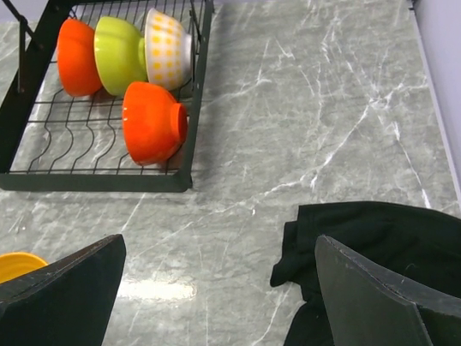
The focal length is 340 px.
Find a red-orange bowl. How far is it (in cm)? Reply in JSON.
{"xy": [78, 56], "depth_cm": 47.4}
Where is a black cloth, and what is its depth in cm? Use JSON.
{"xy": [412, 241], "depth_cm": 38.4}
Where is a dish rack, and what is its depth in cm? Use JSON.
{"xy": [78, 180], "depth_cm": 43.4}
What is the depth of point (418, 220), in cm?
40.2
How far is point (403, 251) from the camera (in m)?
0.385
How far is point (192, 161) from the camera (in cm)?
46.5
